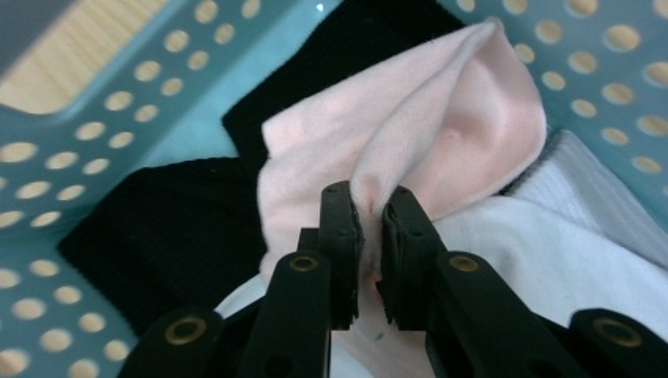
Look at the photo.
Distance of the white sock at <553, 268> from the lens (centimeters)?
11.8 cm
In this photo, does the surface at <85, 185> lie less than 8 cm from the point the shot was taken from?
No
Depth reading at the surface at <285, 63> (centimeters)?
14.8 cm
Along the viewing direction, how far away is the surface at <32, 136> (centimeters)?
10.7 cm
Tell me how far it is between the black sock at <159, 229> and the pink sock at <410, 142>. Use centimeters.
11.5 cm
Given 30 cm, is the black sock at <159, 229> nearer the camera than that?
Yes
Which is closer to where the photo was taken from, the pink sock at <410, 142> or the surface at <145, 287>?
The pink sock at <410, 142>
